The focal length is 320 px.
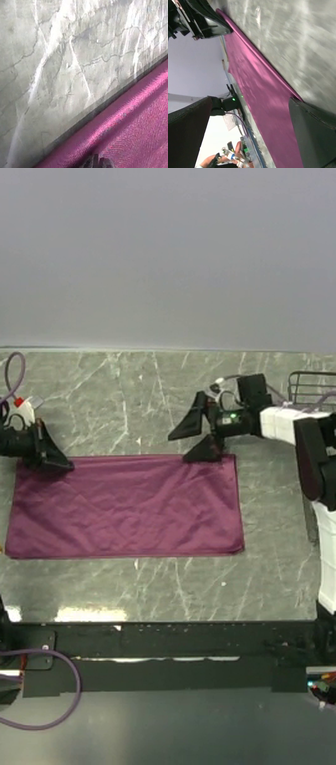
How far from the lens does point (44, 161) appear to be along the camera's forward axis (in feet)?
0.412

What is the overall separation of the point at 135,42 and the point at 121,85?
0.022 m

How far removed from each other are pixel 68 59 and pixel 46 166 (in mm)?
42

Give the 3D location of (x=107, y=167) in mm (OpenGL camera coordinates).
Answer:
(9, -33, -123)

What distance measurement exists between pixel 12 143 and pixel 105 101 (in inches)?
2.06

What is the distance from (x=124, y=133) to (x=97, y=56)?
47 millimetres

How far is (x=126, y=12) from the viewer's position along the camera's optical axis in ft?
0.483

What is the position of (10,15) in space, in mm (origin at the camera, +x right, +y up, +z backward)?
(-22, 21, -103)

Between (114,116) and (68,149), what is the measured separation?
0.100ft

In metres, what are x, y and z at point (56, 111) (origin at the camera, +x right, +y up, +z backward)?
(-0.011, -0.011, -0.126)

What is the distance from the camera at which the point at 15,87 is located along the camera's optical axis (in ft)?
0.359

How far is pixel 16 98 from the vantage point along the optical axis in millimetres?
111

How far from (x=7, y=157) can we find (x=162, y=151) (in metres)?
0.125

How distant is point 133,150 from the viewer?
176 millimetres

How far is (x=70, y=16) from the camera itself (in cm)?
12.2

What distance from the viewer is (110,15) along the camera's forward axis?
5.48 inches

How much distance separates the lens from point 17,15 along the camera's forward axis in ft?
0.344

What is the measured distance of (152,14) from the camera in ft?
0.537
